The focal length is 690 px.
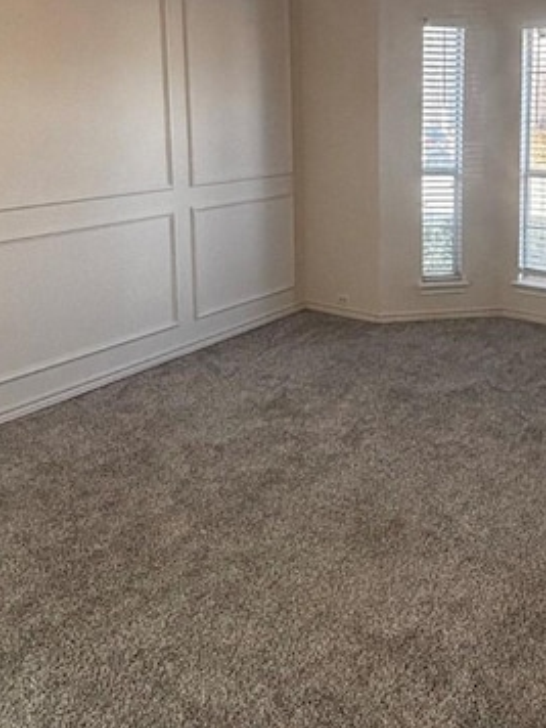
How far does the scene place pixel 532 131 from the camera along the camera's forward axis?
445cm

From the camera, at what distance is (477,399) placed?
3739mm

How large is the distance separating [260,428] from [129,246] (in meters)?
1.41

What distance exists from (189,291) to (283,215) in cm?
99

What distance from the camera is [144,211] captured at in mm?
4258

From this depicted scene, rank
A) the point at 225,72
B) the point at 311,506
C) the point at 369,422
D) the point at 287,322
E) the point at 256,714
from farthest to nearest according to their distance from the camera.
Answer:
the point at 287,322 > the point at 225,72 > the point at 369,422 > the point at 311,506 > the point at 256,714

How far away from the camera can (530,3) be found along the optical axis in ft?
13.5

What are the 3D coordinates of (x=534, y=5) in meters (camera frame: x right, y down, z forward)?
(1.77, -2.42, 4.09)

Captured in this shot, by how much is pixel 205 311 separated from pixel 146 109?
139cm

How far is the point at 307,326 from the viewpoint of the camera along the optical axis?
5091 mm

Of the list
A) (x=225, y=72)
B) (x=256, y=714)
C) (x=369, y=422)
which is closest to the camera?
(x=256, y=714)

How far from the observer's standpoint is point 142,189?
420 cm

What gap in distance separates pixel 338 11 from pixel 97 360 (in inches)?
110

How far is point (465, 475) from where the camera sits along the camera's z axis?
309cm

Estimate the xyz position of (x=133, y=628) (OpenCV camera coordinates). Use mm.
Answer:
(-385, 737, 2482)

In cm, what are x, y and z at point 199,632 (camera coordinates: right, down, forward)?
(-19, 75, 243)

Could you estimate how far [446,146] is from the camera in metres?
4.61

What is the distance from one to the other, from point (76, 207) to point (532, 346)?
9.47 feet

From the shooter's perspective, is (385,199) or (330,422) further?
(385,199)

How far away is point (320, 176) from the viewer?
16.5ft

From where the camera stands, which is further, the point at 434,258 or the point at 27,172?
the point at 434,258

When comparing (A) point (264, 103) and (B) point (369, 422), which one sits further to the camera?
(A) point (264, 103)

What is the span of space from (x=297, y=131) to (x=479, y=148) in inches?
54.3
